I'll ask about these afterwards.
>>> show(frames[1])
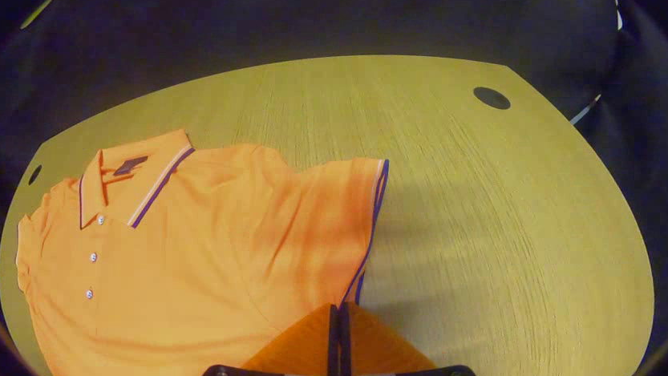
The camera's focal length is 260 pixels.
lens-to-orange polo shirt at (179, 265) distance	16.2cm
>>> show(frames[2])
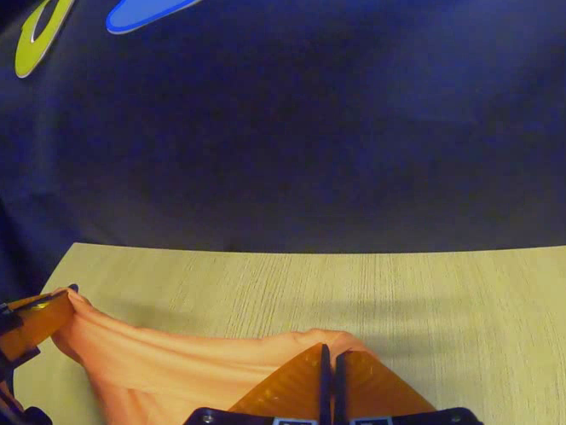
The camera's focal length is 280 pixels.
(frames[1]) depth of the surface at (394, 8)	29.1cm
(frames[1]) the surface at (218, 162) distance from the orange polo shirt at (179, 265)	11.1cm
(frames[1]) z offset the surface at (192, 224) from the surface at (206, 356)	6.4cm
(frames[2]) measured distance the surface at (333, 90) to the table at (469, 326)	30.0cm
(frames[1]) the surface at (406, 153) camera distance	21.5cm
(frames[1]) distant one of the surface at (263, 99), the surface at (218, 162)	the surface at (263, 99)
